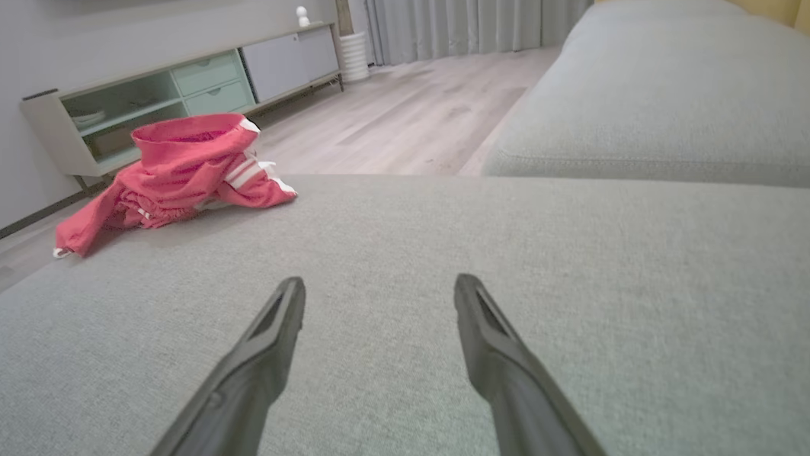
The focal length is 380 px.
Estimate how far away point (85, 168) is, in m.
1.705
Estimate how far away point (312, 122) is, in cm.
236.7
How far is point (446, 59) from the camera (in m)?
3.456
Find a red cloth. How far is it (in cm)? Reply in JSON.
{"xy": [199, 170], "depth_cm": 37.7}
